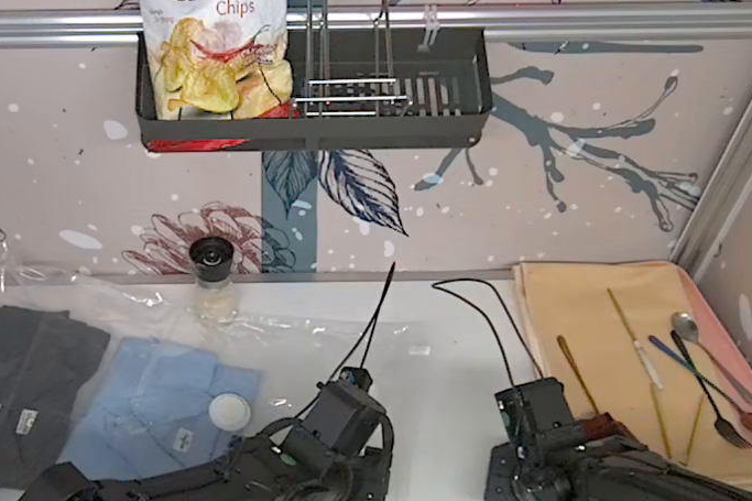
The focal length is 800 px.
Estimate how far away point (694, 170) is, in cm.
118.1
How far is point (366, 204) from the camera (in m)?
1.21
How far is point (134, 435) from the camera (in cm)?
101.7
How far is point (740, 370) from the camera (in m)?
1.11
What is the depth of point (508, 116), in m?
1.11
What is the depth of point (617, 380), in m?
1.10
